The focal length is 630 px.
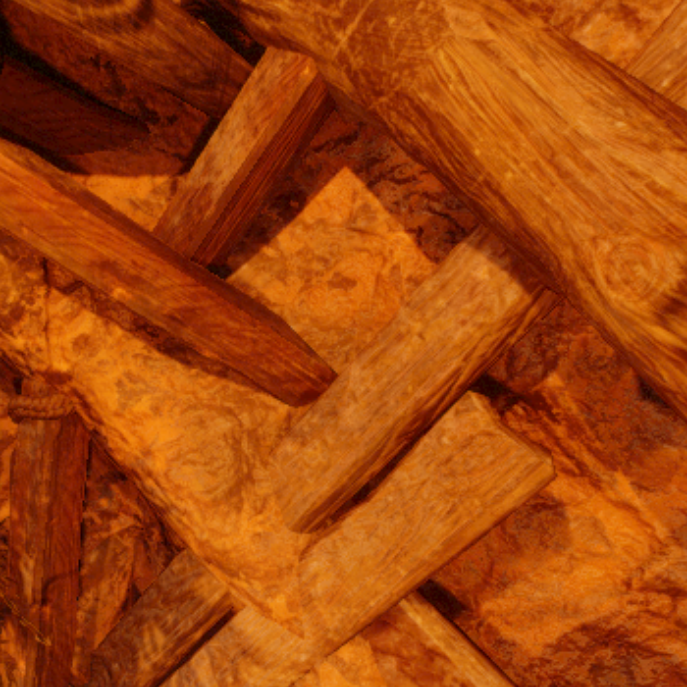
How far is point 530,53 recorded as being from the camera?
129 cm

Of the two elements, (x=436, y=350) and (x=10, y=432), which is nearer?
(x=436, y=350)

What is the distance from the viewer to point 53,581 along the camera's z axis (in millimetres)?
1751

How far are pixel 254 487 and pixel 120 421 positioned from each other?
43cm

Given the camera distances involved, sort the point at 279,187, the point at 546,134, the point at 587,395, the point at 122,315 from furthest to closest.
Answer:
the point at 279,187 > the point at 122,315 > the point at 587,395 > the point at 546,134

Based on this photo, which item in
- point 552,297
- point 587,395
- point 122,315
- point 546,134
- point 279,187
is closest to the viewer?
point 546,134

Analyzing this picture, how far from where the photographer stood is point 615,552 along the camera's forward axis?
159 centimetres

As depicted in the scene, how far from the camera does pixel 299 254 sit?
1.94 metres

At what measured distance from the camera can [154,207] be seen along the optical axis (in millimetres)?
1893

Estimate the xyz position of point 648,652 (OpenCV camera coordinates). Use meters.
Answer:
(0.71, 0.74, 1.57)

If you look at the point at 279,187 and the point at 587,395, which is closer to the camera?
the point at 587,395

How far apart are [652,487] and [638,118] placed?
81 cm

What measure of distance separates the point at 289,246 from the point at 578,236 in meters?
0.94

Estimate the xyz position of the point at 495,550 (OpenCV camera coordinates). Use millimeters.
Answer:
(384, 549, 1687)

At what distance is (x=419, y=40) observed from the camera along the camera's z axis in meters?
1.37

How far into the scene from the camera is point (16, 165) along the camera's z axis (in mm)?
1461

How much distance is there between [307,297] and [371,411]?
46 centimetres

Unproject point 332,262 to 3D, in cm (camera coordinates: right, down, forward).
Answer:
(-5, -23, 191)

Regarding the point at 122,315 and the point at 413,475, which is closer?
the point at 413,475

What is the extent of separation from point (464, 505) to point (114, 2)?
1373mm

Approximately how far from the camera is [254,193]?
5.79 feet

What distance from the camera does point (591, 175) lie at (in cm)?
120

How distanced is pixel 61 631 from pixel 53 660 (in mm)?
93
